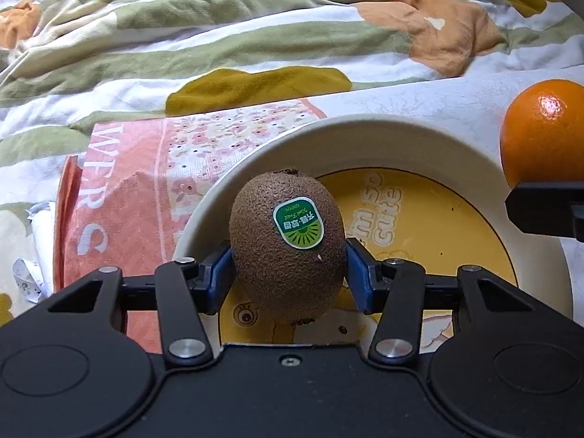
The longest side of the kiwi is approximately 6.3 cm.
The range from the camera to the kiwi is 12.5 cm.
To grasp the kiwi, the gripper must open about 4.4 cm.
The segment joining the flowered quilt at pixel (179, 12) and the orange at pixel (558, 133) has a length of 60.5 cm.
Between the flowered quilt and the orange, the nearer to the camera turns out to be the orange.
